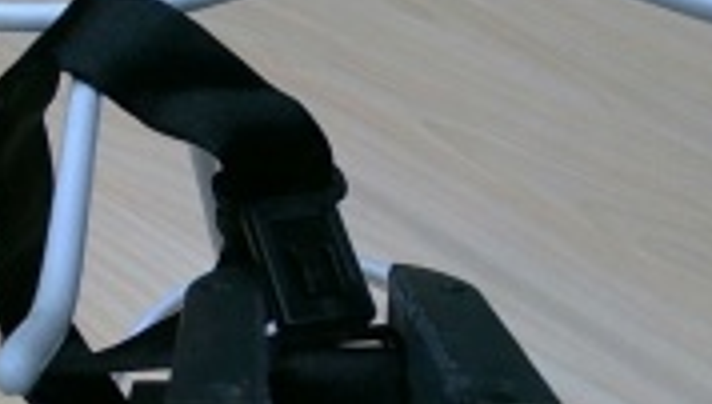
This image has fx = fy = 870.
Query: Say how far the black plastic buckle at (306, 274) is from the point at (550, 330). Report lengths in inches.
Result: Looks like 8.9 inches.
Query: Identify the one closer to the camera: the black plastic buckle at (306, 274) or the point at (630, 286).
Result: The black plastic buckle at (306, 274) is closer to the camera.
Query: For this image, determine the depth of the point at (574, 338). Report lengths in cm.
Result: Maybe 30.8 centimetres.
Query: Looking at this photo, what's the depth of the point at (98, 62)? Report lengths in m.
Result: Around 0.086 metres.
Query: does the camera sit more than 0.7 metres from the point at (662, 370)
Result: no
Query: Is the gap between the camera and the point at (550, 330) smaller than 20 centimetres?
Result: no
